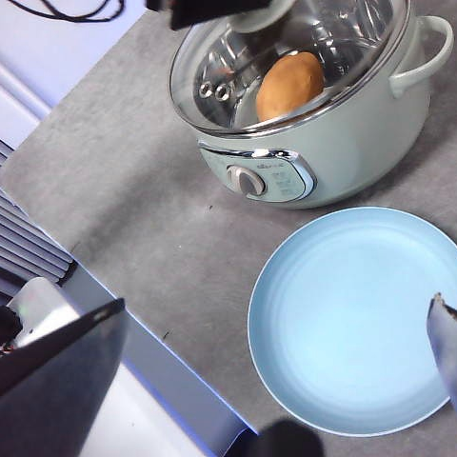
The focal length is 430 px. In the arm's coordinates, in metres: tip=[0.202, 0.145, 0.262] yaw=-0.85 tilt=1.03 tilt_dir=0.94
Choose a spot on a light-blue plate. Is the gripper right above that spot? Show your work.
Light-blue plate: pixel (343, 356)
Where the gripper would land: (387, 443)
Error right in the picture ≈ -0.027 m
Error up in the picture ≈ 0.068 m
Picture right, in the arm's axes = (cos(yaw), sin(yaw)) = (cos(-0.85), sin(-0.85)) = (0.660, -0.751)
Picture up, in the arm's axes = (-sin(yaw), cos(yaw)) = (0.751, 0.660)
Move = error right × picture right + error up × picture up = -0.027 × (0.660, -0.751) + 0.068 × (0.751, 0.660) = (0.033, 0.065) m
Target = tip + move = (0.202, 0.145) + (0.033, 0.065) = (0.235, 0.210) m
Length of the move = √(0.033² + 0.065²) = 0.073 m
Lined up (within 0.02 m)? 0.073 ≥ 0.02, so no
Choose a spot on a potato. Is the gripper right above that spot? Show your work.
Potato: pixel (292, 81)
Where the gripper would land: (387, 443)
Error right in the picture ≈ -0.035 m
Error up in the picture ≈ 0.309 m
Picture right, in the arm's axes = (cos(yaw), sin(yaw)) = (cos(-0.85), sin(-0.85)) = (0.660, -0.751)
Picture up, in the arm's axes = (-sin(yaw), cos(yaw)) = (0.751, 0.660)
Move = error right × picture right + error up × picture up = -0.035 × (0.660, -0.751) + 0.309 × (0.751, 0.660) = (0.209, 0.230) m
Target = tip + move = (0.202, 0.145) + (0.209, 0.230) = (0.411, 0.375) m
Length of the move = √(0.209² + 0.230²) = 0.311 m
Lined up (within 0.02 m)? 0.311 ≥ 0.02, so no
